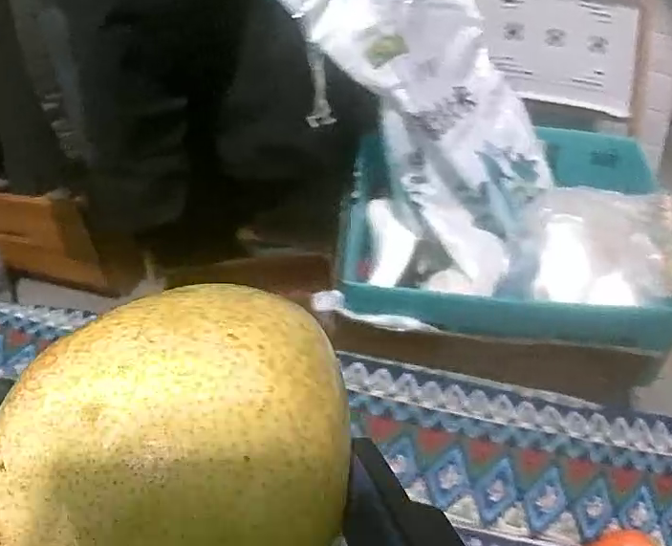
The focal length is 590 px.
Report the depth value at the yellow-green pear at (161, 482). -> approx. 7.3 centimeters
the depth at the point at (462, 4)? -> approx. 56.2 centimeters
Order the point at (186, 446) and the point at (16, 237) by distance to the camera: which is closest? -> the point at (186, 446)
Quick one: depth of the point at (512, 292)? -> approx. 55.2 centimeters
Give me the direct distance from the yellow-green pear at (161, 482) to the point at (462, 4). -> approx. 59.8 centimeters
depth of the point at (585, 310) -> approx. 49.7 centimeters
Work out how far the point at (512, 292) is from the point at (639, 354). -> approx. 14.6 centimeters
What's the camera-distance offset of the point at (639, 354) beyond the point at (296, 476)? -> approx. 43.7 centimeters
